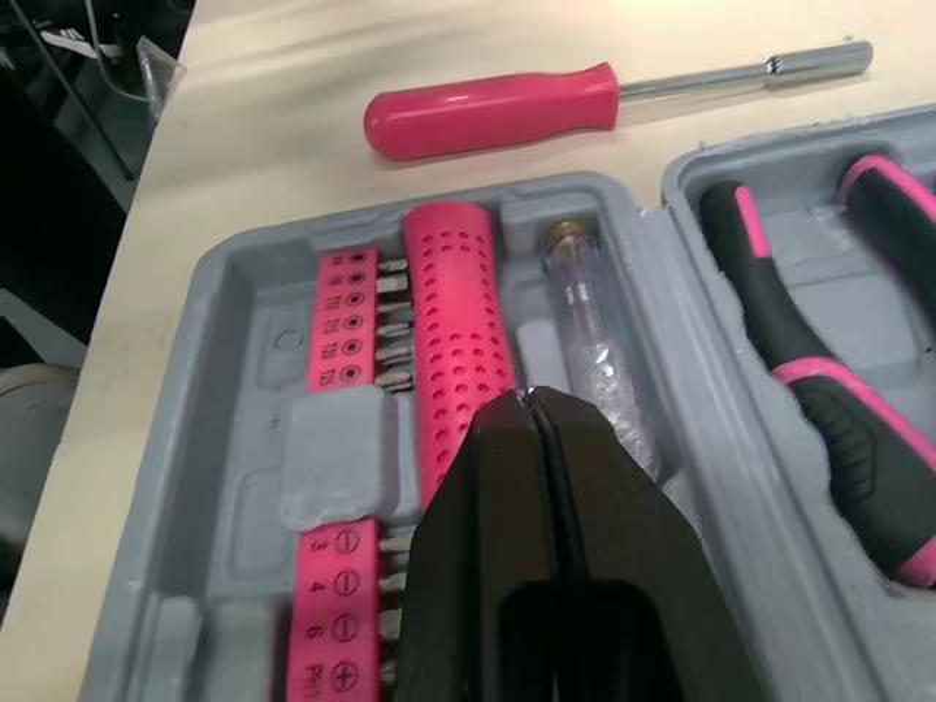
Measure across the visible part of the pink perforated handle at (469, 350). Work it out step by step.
Physical size ≈ 2.1 cm
Edges: (416, 354), (508, 348)
Size in the image = √((508 − 416)² + (354 − 348)²) = 92 px
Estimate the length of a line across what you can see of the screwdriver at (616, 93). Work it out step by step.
Physical size ≈ 17.4 cm
Edges: (364, 131), (872, 55)
Size in the image = √((872 − 364)² + (131 − 55)²) = 514 px
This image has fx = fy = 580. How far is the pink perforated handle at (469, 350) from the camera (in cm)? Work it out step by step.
Distance from the camera = focal length × physical size / size in the image = 580 × 2.1 / 92 = 13.2 cm
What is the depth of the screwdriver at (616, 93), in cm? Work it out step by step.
Distance from the camera = focal length × physical size / size in the image = 580 × 17.4 / 514 = 19.6 cm
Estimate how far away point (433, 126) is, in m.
0.194
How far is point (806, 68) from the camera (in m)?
0.196
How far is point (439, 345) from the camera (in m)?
0.129
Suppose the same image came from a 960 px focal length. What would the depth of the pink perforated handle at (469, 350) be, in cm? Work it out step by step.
Distance from the camera = focal length × physical size / size in the image = 960 × 2.1 / 92 = 21.9 cm
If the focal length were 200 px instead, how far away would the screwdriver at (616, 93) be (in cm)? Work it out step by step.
Distance from the camera = focal length × physical size / size in the image = 200 × 17.4 / 514 = 6.8 cm
